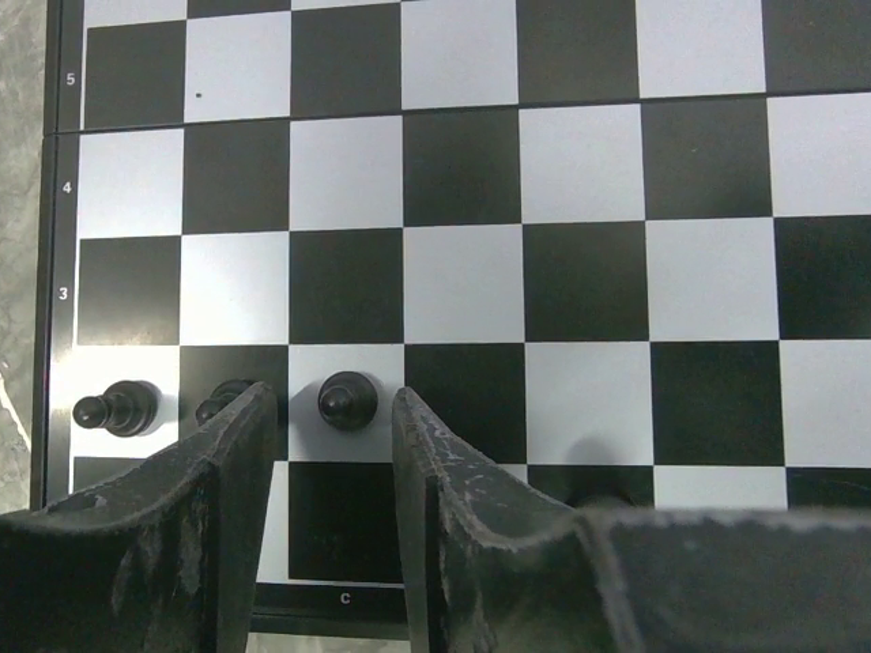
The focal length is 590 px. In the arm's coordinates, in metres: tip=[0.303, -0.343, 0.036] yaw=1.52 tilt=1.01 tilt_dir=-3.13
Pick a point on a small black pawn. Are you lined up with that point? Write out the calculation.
Small black pawn: at (347, 395)
Going straight down, the gripper lands at: (334, 399)
Offset right in the image ≈ 0.003 m
Offset up in the image ≈ 0.001 m
Image right, in the arm's axes = (cos(yaw), sin(yaw)) = (cos(1.52), sin(1.52)) = (0.051, 0.999)
Image up, in the arm's axes = (-sin(yaw), cos(yaw)) = (-0.999, 0.051)
Move = offset right * image right + offset up * image up = 0.003 * (0.051, 0.999) + 0.001 * (-0.999, 0.051) = (-0.001, 0.003) m
Goal = tip + move = (0.303, -0.343) + (-0.001, 0.003) = (0.302, -0.340) m
Length of the move = sqrt((-0.001)^2 + 0.003^2) = 0.003 m
Lined up (within 0.02 m)? 0.003 < 0.02, so yes
